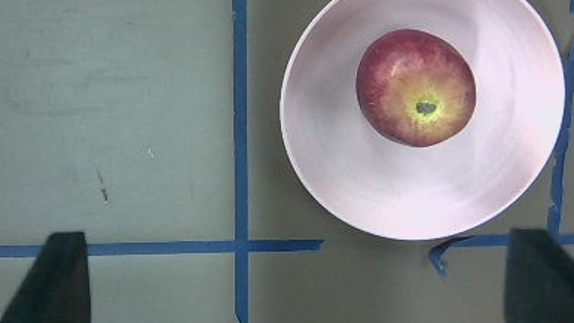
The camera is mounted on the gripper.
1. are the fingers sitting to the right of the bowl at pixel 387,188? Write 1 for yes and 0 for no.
0
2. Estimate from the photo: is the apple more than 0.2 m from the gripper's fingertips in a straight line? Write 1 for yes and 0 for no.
1
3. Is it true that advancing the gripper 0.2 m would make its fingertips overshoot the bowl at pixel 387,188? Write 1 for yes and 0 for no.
0
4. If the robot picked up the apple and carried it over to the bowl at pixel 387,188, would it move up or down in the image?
down
